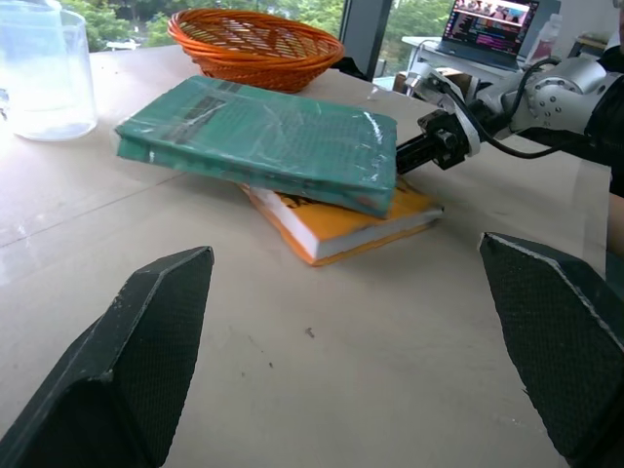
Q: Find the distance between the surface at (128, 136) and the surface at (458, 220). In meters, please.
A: Roughly 0.322 meters.
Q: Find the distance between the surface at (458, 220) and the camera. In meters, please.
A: Roughly 0.398 meters.
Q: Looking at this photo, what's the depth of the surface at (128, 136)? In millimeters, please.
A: Roughly 314 millimeters.
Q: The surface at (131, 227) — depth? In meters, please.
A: Roughly 0.303 meters.
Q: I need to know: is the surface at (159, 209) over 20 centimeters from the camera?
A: Yes.
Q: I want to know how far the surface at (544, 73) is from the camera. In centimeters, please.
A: Roughly 35.5 centimeters.
